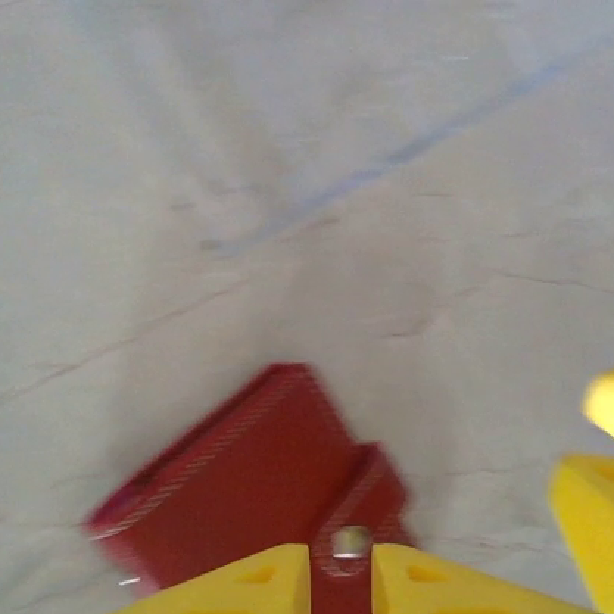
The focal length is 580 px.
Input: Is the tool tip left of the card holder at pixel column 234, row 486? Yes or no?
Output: No
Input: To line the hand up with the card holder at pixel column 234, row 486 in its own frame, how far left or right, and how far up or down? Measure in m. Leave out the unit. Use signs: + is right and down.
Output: (-0.028, 0.030)
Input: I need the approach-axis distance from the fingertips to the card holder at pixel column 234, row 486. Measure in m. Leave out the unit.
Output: 0.059
